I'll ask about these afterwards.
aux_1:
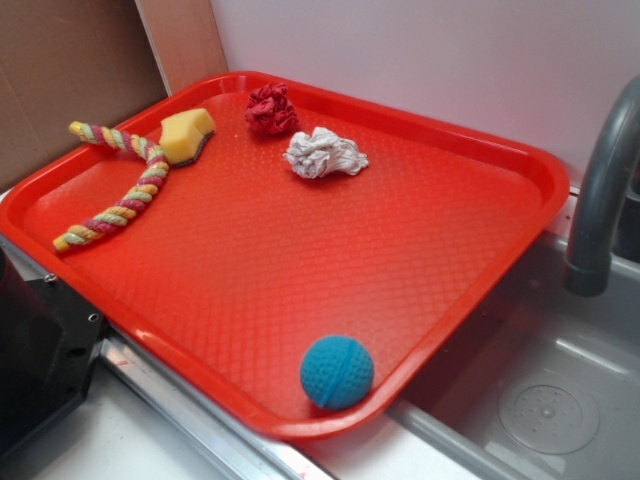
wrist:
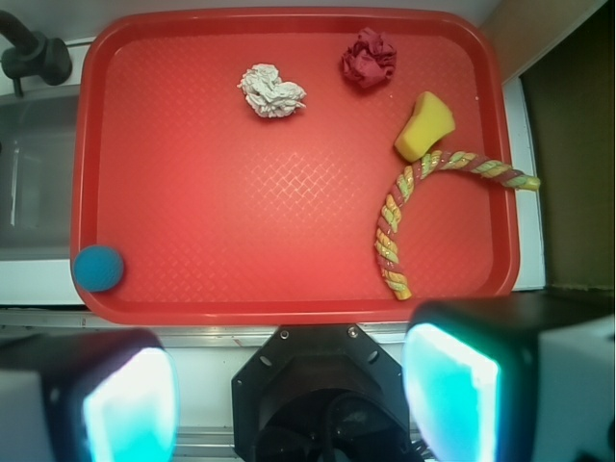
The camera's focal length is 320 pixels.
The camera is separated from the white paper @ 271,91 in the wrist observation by 285 millimetres.
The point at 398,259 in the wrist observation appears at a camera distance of 290 millimetres.
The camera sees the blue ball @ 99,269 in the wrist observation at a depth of 264 millimetres.
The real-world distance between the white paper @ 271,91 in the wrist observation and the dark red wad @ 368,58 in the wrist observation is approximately 90 millimetres.
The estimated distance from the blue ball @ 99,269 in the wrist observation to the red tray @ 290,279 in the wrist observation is 164 millimetres.
